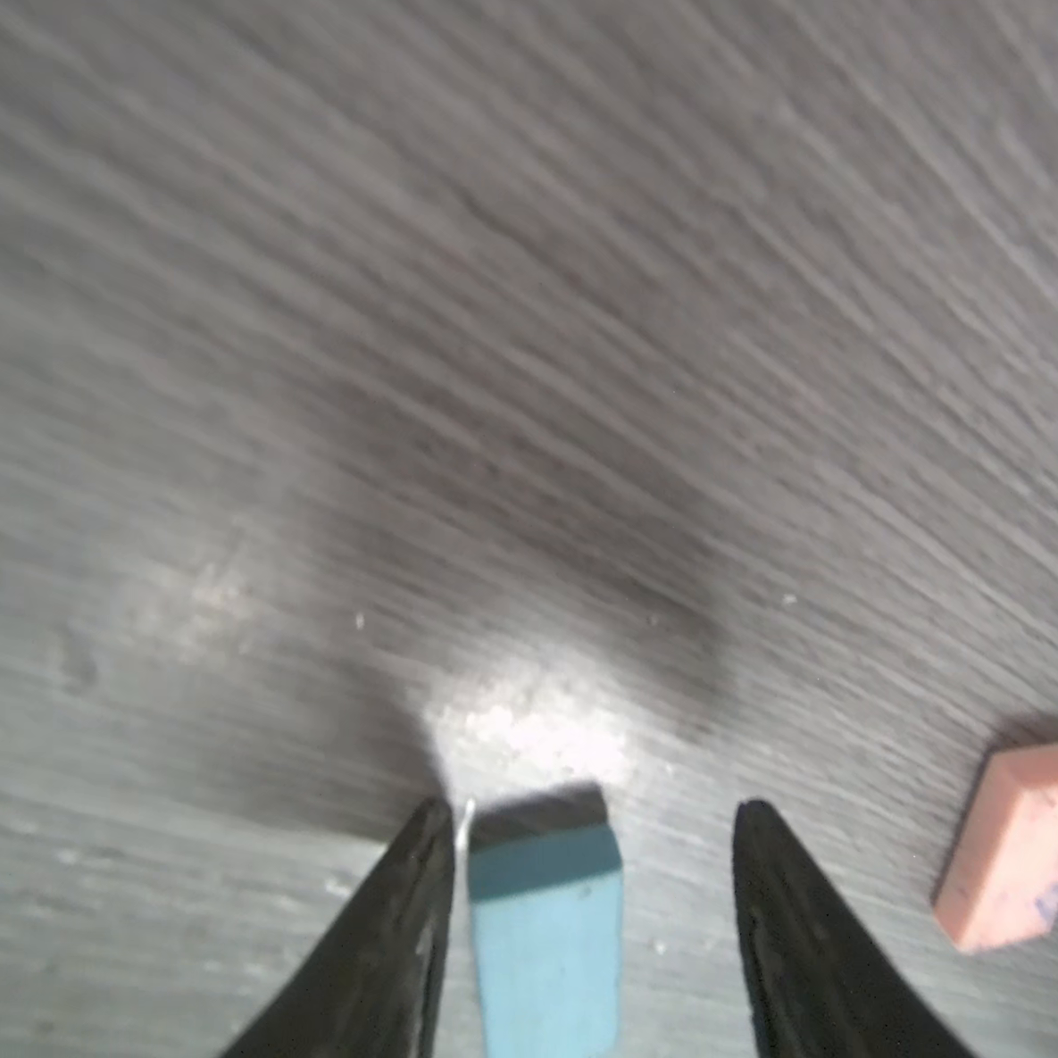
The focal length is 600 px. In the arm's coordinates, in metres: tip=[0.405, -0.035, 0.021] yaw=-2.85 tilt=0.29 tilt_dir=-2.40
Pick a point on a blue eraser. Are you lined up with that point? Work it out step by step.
Blue eraser: at (545, 885)
Where the gripper would land: (575, 814)
Offset right in the picture ≈ -0.006 m
Offset up in the picture ≈ -0.006 m
Picture right, in the arm's axes = (cos(yaw), sin(yaw)) = (cos(-2.85), sin(-2.85)) = (-0.958, -0.287)
Picture up, in the arm's axes = (-sin(yaw), cos(yaw)) = (0.287, -0.958)
Move = offset right * picture right + offset up * picture up = -0.006 * (-0.958, -0.287) + (-0.006) * (0.287, -0.958) = (0.004, 0.007) m
Goal = tip + move = (0.405, -0.035) + (0.004, 0.007) = (0.409, -0.028) m
Length of the move = sqrt(0.004^2 + 0.007^2) = 0.008 m
Lined up (within 0.02 m)? 0.008 < 0.02, so yes
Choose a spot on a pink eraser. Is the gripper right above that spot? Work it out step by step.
Pink eraser: at (1045, 792)
Where the gripper would land: (575, 814)
Offset right in the picture ≈ 0.092 m
Offset up in the picture ≈ -0.010 m (measured in the arm's xy plane; from this camera angle, the point appears above the landing spot)
Picture right, in the arm's axes = (cos(yaw), sin(yaw)) = (cos(-2.85), sin(-2.85)) = (-0.958, -0.287)
Picture up, in the arm's axes = (-sin(yaw), cos(yaw)) = (0.287, -0.958)
Move = offset right * picture right + offset up * picture up = 0.092 * (-0.958, -0.287) + (-0.010) * (0.287, -0.958) = (-0.091, -0.017) m
Goal = tip + move = (0.405, -0.035) + (-0.091, -0.017) = (0.314, -0.052) m
Length of the move = sqrt((-0.091)^2 + (-0.017)^2) = 0.093 m
Lined up (within 0.02 m)? 0.093 >= 0.02, so no
